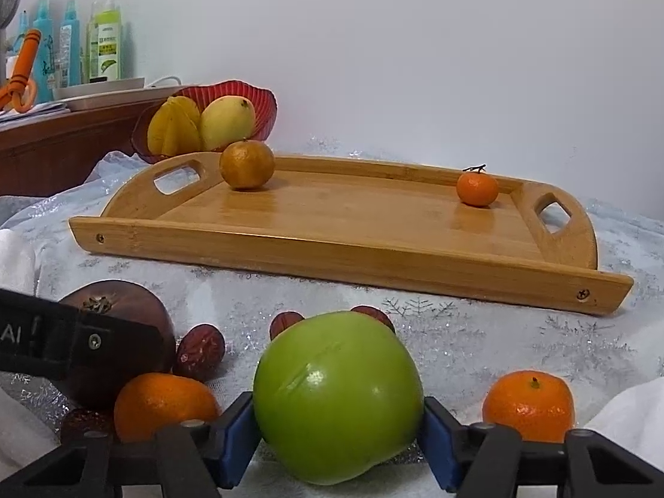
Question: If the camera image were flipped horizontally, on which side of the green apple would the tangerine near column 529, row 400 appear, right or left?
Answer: left

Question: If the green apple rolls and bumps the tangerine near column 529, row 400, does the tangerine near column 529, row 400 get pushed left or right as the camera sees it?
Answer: right

